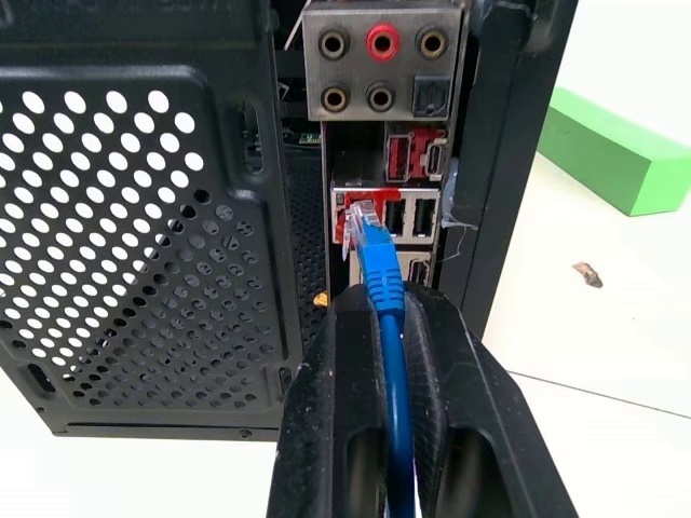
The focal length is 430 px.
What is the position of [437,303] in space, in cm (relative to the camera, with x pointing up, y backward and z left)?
(-0.8, -7.8, -1.8)

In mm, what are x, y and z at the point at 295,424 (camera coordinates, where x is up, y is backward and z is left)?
(-23, -60, 7)

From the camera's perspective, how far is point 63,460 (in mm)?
187

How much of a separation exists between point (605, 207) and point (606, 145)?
0.055 metres

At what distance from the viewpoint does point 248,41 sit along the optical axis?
0.306 feet

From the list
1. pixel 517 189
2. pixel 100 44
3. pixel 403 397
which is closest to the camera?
pixel 403 397

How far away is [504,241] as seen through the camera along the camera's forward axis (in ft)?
0.415

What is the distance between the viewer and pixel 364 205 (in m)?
0.114

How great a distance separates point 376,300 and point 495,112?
5.7 cm

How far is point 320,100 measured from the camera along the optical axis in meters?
0.102

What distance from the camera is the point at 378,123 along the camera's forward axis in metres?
0.119

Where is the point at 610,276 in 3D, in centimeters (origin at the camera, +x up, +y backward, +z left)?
(-1.1, -27.7, -17.6)

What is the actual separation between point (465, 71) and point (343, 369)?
0.079m

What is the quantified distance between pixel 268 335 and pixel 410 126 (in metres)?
0.083

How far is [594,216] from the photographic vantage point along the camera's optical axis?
343 mm

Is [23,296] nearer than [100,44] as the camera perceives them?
No

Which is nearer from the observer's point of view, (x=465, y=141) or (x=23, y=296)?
(x=465, y=141)

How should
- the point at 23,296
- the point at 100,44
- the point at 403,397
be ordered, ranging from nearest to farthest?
the point at 403,397 → the point at 100,44 → the point at 23,296

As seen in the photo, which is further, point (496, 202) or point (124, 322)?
point (124, 322)

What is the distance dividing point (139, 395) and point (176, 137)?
112mm

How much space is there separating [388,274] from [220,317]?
0.248ft

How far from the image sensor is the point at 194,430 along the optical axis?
0.182m

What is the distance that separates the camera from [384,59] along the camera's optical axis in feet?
0.322
